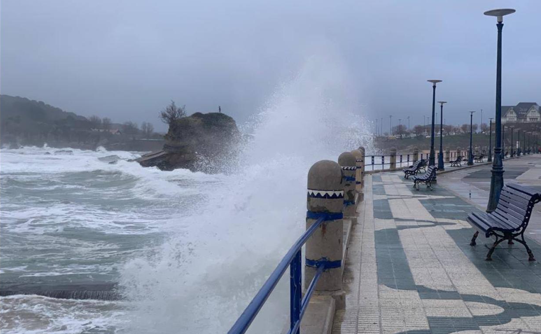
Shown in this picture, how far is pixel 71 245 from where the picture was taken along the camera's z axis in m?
13.8

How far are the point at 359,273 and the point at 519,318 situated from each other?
2.14m

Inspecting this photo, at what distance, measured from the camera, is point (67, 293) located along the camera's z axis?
9381 mm

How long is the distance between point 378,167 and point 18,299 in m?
32.5

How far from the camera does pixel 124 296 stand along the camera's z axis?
9186mm

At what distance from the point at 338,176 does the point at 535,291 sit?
2.87 meters

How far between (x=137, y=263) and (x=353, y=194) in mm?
4891

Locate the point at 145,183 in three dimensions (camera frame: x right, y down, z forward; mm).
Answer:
(-8819, 1145, 35409)

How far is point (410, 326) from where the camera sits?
15.5 feet

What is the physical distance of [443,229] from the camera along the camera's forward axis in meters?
9.73

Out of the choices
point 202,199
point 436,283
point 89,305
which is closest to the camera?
point 436,283

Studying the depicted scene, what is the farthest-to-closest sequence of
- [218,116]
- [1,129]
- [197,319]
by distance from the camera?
[218,116] → [197,319] → [1,129]

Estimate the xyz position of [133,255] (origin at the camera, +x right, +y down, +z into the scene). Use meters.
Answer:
(-3.39, 2.20, 12.38)

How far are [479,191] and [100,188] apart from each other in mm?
25373

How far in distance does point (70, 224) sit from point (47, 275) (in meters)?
7.02

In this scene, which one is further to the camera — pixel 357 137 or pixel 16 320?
pixel 357 137

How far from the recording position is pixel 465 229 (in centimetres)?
968

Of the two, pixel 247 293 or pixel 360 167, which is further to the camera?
pixel 360 167

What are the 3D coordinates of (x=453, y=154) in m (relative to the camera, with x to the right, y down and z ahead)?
(23.57, -1.63, 64.37)

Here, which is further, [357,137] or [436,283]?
[357,137]

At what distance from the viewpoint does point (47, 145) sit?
15.1 feet

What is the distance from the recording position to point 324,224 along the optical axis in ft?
15.8

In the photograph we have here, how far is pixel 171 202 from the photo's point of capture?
24828 millimetres
